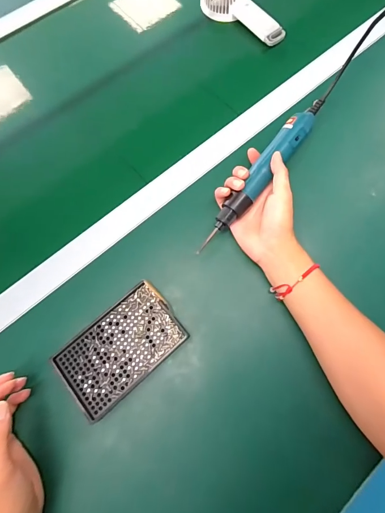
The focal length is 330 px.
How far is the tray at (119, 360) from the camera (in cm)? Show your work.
Opposite edges: (71, 392), (170, 308)
Physical span: about 16.2 cm
Span in the image = sqrt((170 - 71)^2 + (392 - 308)^2) = 130 px
Depth = focal length * physical span / span in the image = 330 * 16.2 / 130 = 41.1 cm
